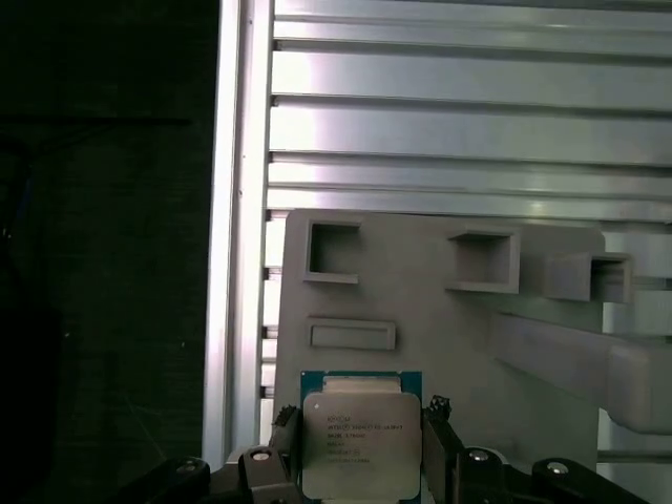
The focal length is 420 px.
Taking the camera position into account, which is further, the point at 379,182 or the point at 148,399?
the point at 148,399

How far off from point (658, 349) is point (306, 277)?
6.38 inches

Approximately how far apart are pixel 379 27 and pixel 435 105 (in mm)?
68

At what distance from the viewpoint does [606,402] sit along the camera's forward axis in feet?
0.50

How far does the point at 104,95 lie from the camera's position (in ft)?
3.67

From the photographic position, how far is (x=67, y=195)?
1.11 metres

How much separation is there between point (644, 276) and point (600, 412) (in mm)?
99

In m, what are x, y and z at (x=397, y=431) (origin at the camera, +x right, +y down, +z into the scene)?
(0.023, 0.062, 0.149)

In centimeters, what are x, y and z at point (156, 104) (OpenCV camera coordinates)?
(-48.1, -41.5, 111.9)

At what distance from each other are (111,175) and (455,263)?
110.1cm

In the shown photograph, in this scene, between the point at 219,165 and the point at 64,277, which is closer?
the point at 219,165

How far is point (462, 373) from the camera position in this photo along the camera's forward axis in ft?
0.91

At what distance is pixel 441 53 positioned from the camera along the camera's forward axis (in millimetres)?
290

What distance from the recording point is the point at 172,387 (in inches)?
43.01

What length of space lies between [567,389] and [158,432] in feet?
3.72

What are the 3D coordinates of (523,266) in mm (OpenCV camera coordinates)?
(128, 6, 281)

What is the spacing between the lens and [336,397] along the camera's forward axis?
5.90 inches

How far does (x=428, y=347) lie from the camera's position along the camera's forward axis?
0.28 meters

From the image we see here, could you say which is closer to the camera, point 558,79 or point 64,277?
point 558,79

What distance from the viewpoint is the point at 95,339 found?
109.5 centimetres

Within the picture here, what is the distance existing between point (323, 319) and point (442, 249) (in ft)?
0.30
